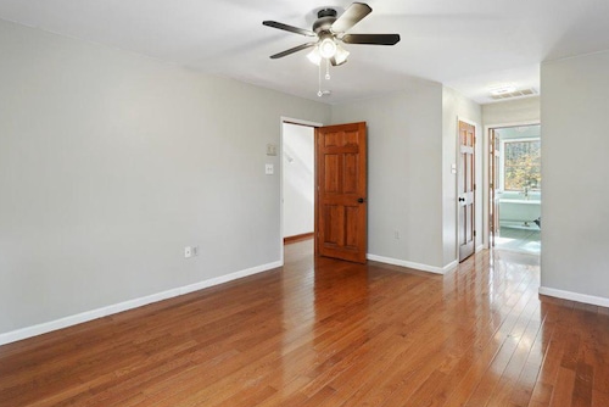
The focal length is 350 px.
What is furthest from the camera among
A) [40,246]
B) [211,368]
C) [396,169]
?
[396,169]

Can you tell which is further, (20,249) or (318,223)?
(318,223)

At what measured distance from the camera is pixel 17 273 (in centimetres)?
270

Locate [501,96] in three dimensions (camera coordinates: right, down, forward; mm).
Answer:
(2946, -1603, 5274)

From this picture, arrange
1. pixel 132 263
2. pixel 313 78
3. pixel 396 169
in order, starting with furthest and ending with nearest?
pixel 396 169 → pixel 313 78 → pixel 132 263

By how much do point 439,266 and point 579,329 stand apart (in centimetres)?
178

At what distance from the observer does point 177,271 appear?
3.77 metres

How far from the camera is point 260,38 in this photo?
9.95 ft

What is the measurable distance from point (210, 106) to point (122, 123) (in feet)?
3.44

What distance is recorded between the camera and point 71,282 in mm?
2994

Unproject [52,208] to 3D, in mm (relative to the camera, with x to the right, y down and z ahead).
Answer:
(-2137, 46, 2868)

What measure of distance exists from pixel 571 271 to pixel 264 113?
13.0ft

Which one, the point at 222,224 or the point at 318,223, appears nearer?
the point at 222,224

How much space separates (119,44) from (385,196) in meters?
3.83

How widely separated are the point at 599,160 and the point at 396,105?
2.41 meters

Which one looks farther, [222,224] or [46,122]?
[222,224]

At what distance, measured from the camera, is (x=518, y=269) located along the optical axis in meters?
4.78

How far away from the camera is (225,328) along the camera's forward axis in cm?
299

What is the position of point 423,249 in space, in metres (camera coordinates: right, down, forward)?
(1.63, 0.63, 4.82)

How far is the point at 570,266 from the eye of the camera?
3.67 meters

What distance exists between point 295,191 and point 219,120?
11.0 feet

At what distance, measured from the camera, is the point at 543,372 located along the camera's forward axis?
7.67 ft

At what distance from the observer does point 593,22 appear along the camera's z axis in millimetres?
2810
